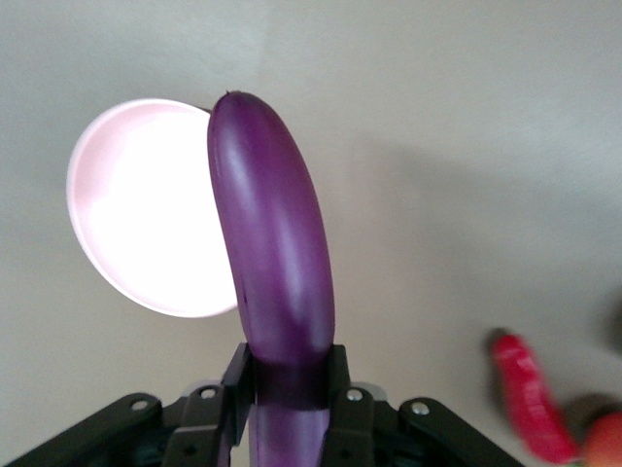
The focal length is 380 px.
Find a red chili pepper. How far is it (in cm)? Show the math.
Position in the image: (532, 409)
Endpoints: (508, 413), (549, 393)
Size in pixels = sqrt((549 - 508)^2 + (413 - 393)^2) = 46 px
True size: about 3.9 cm
Depth = focal length * true size / size in pixels = 380 * 3.9 / 46 = 32.2 cm
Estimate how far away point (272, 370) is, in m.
0.136
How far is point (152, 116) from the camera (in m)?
0.317
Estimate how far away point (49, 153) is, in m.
0.361
